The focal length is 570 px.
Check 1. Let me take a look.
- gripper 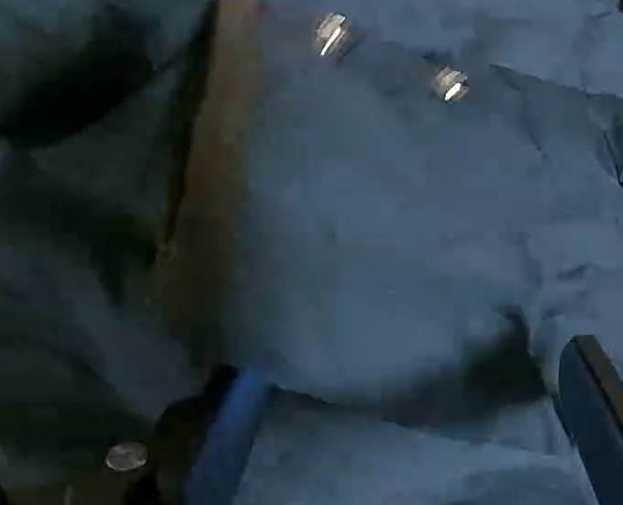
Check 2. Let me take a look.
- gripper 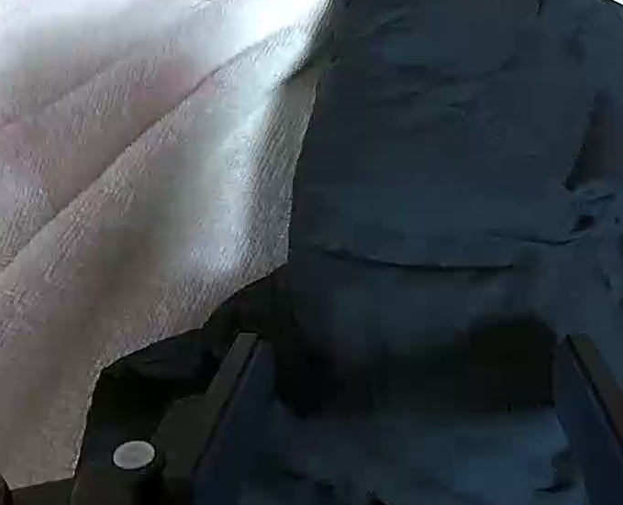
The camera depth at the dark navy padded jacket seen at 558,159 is 13.3 cm.
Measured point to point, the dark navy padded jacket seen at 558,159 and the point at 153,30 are 13.9 cm apart.
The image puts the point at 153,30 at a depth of 18.0 cm.
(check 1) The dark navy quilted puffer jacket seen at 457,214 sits 14.9 cm from the camera.
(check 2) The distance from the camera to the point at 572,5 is 17.9 cm.
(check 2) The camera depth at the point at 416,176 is 12.3 cm.
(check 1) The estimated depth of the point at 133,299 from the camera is 13.5 cm.
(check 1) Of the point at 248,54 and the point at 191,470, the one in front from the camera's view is the point at 191,470.
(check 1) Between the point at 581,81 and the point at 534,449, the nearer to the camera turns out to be the point at 534,449.
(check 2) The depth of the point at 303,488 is 12.2 cm.
